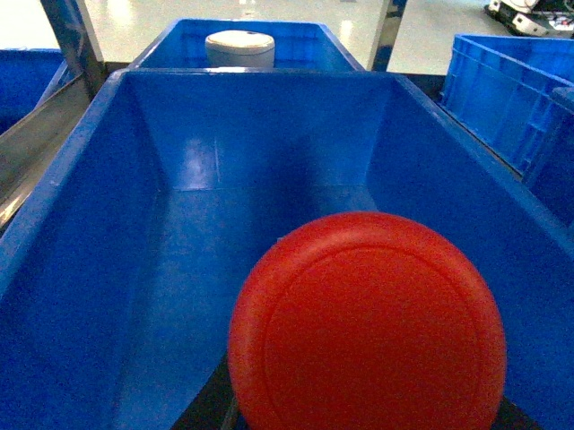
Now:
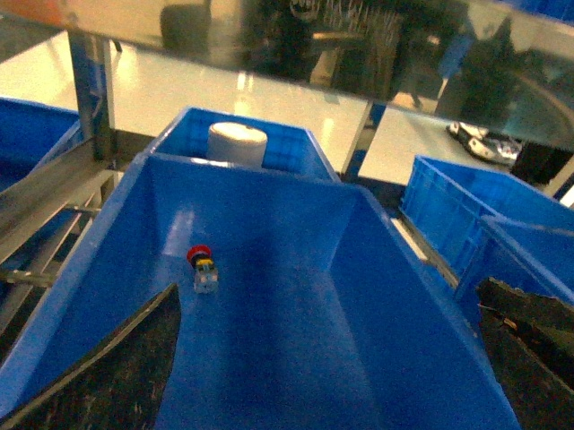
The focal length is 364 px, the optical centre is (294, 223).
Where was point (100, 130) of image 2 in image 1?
[88, 65]
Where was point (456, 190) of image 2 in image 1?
[512, 66]
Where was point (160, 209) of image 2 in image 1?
[159, 137]
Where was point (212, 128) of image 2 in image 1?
[208, 39]
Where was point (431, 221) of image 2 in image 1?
[481, 112]
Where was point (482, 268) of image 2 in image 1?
[554, 159]
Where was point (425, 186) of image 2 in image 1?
[470, 71]
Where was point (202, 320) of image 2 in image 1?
[227, 256]
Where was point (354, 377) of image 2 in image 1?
hidden
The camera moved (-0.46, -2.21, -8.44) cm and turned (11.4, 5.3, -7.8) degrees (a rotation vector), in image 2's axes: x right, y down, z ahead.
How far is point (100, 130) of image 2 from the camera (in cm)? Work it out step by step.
In image 1: (88, 65)
Lens distortion: small
Corrected for the turn = (88, 65) rotated by (-11.4, -5.3, 7.8) degrees = (77, 112)
Shift in x = 77 - 100 = -23 px
Pixels from centre = 77 - 294 = -217 px
Depth = (focal length · move right - pixels from centre · move ahead) / shift = (364 · (-0.46) - (-217) · (-8.44)) / (-23) = (-167.44 - 1831.48) / (-23) = -1998.92 / (-23) = 86.9 cm
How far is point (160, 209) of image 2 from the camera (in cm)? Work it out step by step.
In image 1: (159, 137)
Lens distortion: small
Corrected for the turn = (159, 137) rotated by (-11.4, -5.3, 7.8) degrees = (133, 189)
Shift in x = 133 - 160 = -27 px
Pixels from centre = 133 - 294 = -161 px
Depth = (focal length · move right - pixels from centre · move ahead) / shift = (364 · (-0.46) - (-161) · (-8.44)) / (-27) = (-167.44 - 1358.84) / (-27) = -1526.28 / (-27) = 56.5 cm
